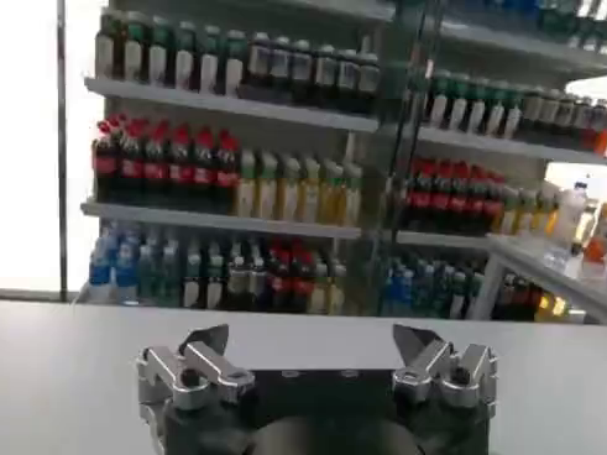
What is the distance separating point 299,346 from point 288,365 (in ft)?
0.15

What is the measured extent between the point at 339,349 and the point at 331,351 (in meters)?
0.01

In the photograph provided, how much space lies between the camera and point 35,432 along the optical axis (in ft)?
1.08

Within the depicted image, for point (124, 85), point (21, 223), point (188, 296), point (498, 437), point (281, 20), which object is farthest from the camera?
point (21, 223)

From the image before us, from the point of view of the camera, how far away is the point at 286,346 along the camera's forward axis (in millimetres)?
516

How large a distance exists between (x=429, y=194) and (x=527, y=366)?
36.90 inches

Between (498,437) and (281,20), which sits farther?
(281,20)

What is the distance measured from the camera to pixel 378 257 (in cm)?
134.0

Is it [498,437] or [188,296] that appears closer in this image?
[498,437]

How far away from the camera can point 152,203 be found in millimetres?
1240

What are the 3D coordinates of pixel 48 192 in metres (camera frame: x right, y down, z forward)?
(-1.131, -0.156, 1.761)

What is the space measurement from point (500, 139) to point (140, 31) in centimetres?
123.6

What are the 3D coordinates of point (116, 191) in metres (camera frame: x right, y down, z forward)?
(-0.569, -0.111, 1.220)

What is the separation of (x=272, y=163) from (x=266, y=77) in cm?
26.3

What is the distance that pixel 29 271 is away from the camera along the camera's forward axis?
1.85m

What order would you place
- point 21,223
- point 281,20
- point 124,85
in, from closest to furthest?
point 124,85 → point 281,20 → point 21,223

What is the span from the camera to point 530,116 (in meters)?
1.47

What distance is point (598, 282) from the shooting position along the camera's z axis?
1026 mm

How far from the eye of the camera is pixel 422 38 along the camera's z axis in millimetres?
1171

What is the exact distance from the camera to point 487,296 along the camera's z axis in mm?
1369

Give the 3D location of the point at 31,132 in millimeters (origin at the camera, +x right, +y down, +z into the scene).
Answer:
(-1154, -401, 1679)

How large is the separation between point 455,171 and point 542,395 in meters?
1.16

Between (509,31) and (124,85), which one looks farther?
(509,31)
